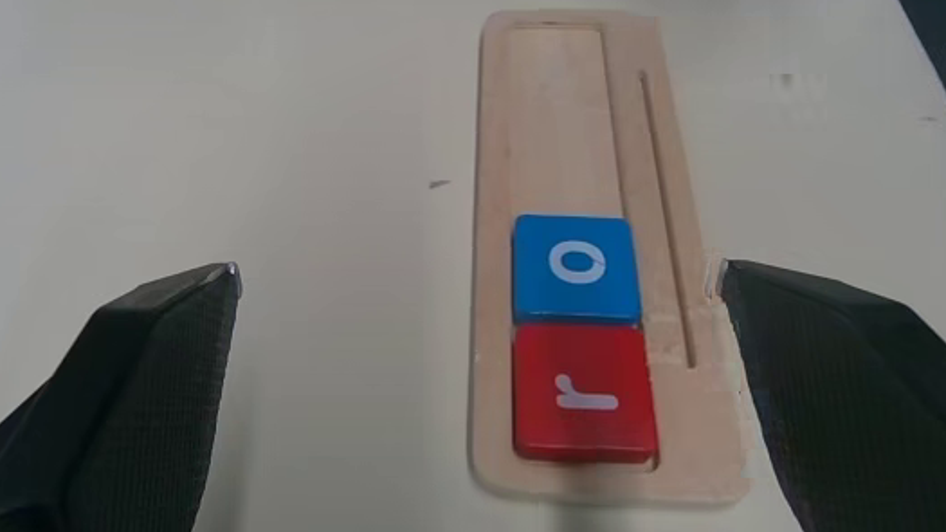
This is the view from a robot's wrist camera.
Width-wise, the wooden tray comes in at 6.0 centimeters.
